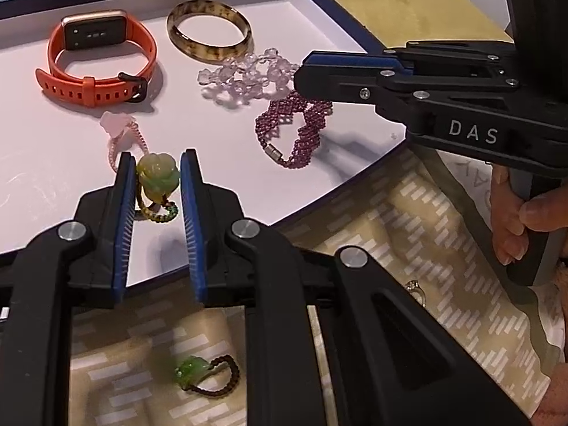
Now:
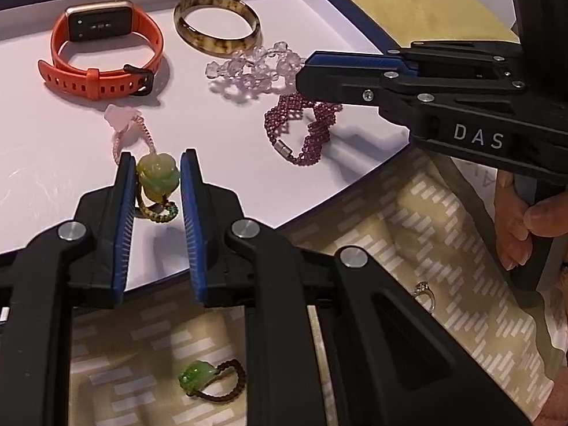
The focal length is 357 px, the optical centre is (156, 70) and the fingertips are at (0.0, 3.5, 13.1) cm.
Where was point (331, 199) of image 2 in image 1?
[319, 201]
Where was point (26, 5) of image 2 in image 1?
[24, 15]
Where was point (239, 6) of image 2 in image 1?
[231, 14]
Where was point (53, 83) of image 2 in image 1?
[50, 90]
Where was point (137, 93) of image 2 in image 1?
[131, 100]
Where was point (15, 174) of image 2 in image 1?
[15, 179]
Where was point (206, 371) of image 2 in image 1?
[200, 366]
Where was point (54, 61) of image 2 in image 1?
[51, 70]
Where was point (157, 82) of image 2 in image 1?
[151, 89]
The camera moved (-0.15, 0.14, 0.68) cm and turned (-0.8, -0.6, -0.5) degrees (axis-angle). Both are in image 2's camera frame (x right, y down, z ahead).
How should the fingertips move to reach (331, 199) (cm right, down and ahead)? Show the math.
Same point in image 1: (319, 201)
Lens distortion: too large to triangulate
Depth by eye ~ 13.0 cm
Right of the camera ~ 7.4 cm
Down from the camera ~ 5.4 cm
From the fingertips = (right, down, depth) - fingertips = (7.4, 5.4, 13.0) - (0.0, 3.5, 13.1) = (7.4, 1.9, -0.1) cm
Between the fingers? no
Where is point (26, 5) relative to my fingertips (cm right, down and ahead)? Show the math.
Same point in image 1: (24, 15)
Lens distortion: small
Corrected for the turn = (24, 15) rotated by (0.8, 0.6, 0.5) degrees = (28, 9)
Parallax in y = 9 - 5 = 4 px, too small to triangulate
Depth by eye ~ 22.1 cm
Right of the camera ~ -8.5 cm
Down from the camera ~ -4.3 cm
From the fingertips = (right, down, depth) - fingertips = (-8.5, -4.3, 22.1) - (0.0, 3.5, 13.1) = (-8.5, -7.8, 9.0) cm
Between the fingers? no
